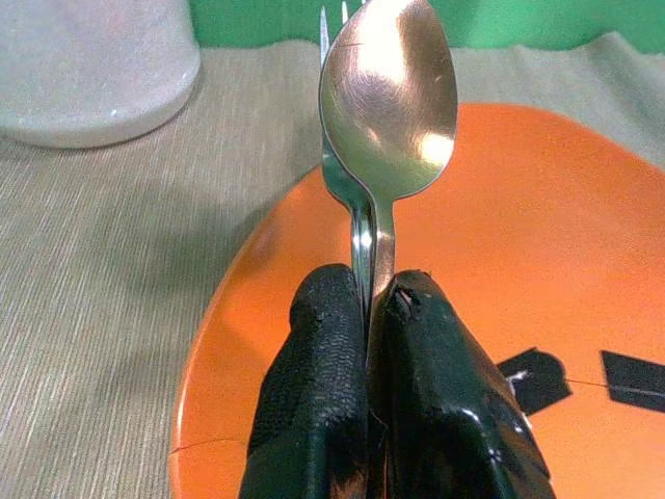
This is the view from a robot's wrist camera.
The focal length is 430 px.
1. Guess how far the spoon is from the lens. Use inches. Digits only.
4.4
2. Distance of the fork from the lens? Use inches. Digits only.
4.3
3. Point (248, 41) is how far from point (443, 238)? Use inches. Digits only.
7.0
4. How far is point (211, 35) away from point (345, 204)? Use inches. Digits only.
7.9
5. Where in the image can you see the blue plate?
blue plate not found
